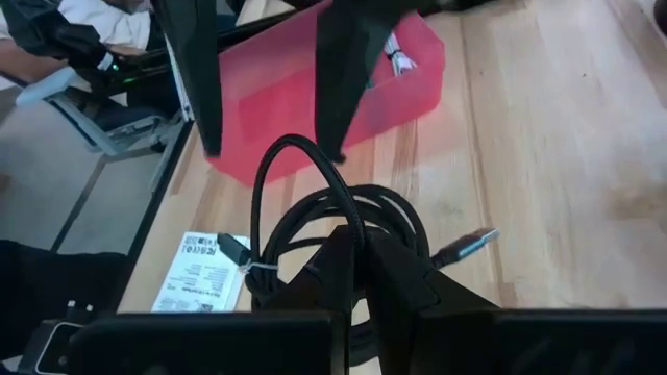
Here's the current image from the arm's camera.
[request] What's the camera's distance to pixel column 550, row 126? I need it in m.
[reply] 0.299 metres.
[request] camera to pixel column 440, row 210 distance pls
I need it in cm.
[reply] 29.4 centimetres.
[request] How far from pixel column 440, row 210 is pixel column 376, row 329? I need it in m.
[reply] 0.224 metres.
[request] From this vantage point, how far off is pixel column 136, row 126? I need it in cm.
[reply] 141.4 centimetres.
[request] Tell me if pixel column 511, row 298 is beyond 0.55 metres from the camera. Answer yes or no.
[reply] No.
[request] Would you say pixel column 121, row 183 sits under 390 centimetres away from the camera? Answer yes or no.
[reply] Yes.
